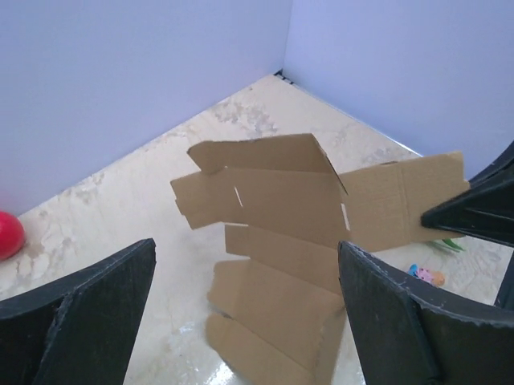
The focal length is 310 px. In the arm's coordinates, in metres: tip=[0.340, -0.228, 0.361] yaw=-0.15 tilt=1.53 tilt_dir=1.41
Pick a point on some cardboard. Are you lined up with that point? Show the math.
Cardboard: at (286, 208)
Where the gripper would land, going straight down: (237, 377)
Error right in the image: about 0.045 m
Error up in the image: about 0.128 m
Image right, in the arm's axes = (cos(yaw), sin(yaw)) = (cos(-0.15), sin(-0.15)) = (0.989, -0.149)
Image up, in the arm's axes = (-sin(yaw), cos(yaw)) = (0.149, 0.989)
Move = error right * image right + error up * image up = 0.045 * (0.989, -0.149) + 0.128 * (0.149, 0.989) = (0.064, 0.120) m
Target = tip + move = (0.340, -0.228) + (0.064, 0.120) = (0.404, -0.108) m
Distance to move = sqrt(0.064^2 + 0.120^2) = 0.136 m
Lined up (within 0.02 m)? 0.136 >= 0.02, so no
